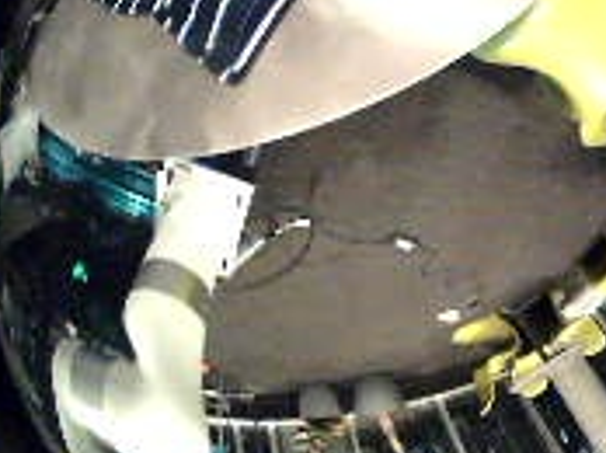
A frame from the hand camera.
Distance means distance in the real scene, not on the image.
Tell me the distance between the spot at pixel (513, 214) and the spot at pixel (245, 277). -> 165 cm.
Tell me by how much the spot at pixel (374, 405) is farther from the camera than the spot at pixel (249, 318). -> 39 cm.
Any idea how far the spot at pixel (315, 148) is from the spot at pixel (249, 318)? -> 130 cm.
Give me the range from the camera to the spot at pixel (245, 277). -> 162 cm.
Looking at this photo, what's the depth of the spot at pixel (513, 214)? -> 121 cm.
